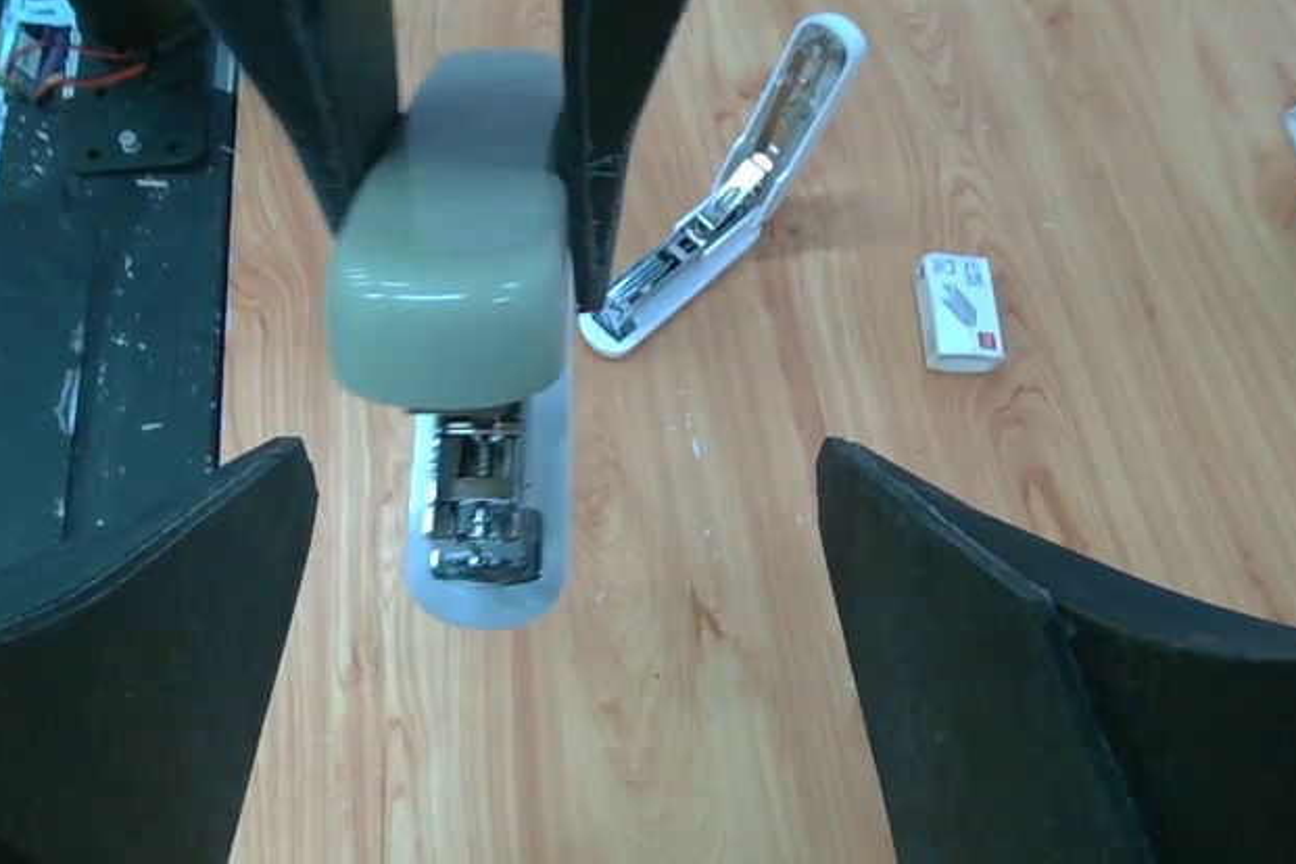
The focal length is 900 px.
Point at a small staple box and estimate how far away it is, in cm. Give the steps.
Location: (954, 278)
Endpoints: (951, 254), (967, 372)
Apparent size = √((967 - 951)² + (372 - 254)²) = 119 px
Real size ≈ 5.8 cm
Distance = focal length × real size / apparent size = 900 × 5.8 / 119 = 43.9 cm
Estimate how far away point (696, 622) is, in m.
0.370
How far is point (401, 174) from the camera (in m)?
0.121
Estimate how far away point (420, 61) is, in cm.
49.2
